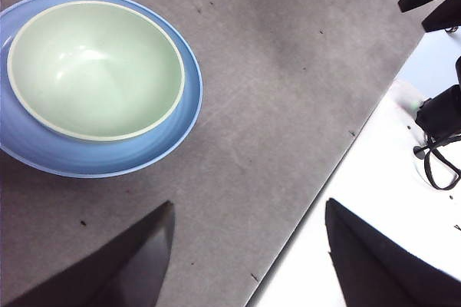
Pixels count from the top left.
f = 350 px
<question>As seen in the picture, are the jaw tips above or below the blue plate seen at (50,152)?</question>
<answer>below</answer>
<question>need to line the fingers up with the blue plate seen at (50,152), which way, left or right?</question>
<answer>left</answer>
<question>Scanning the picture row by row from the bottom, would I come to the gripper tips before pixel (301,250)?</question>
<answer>no</answer>
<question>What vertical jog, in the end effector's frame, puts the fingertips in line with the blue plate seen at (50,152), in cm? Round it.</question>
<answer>down 4 centimeters</answer>
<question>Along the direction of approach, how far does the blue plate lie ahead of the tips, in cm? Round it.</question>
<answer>approximately 13 centimeters</answer>
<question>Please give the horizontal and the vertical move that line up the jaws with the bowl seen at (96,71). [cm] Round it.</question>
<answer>left 15 centimeters and up 0 centimeters</answer>
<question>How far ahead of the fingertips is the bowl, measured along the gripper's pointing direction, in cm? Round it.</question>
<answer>approximately 23 centimeters</answer>
